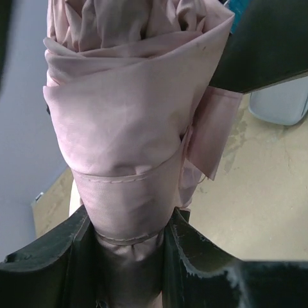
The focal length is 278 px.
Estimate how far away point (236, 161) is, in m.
0.46
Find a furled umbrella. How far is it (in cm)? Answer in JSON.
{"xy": [121, 128], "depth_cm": 7.7}
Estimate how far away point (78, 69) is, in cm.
7.4
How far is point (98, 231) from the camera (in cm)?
9.5
